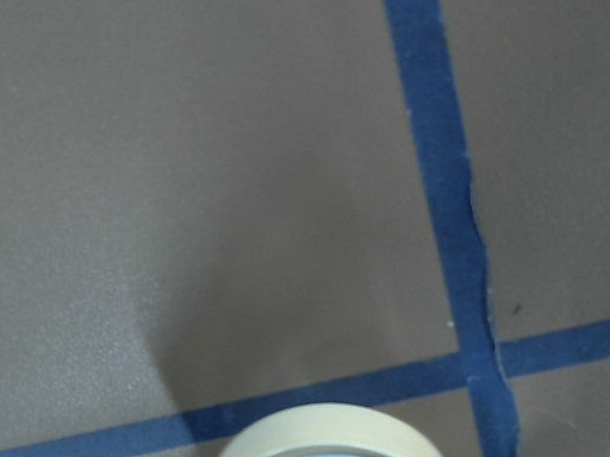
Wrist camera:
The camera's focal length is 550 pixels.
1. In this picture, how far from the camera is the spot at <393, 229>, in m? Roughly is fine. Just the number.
0.13
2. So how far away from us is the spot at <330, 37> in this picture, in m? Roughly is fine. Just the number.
0.12
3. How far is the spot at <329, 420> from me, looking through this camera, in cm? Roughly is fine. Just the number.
13
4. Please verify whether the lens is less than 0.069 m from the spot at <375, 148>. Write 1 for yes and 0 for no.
0
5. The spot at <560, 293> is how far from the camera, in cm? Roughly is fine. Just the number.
14
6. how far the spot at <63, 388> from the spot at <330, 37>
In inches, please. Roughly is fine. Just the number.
5
